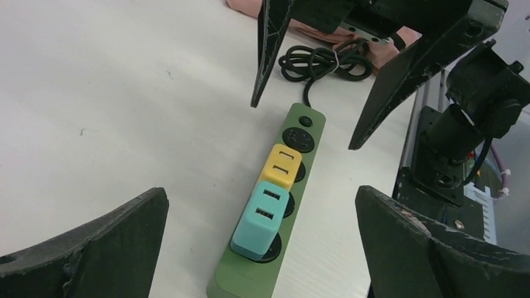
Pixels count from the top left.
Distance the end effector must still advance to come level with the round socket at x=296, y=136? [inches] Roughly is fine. 6 inches
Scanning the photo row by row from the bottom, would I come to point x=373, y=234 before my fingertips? yes
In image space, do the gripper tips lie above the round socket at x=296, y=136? no
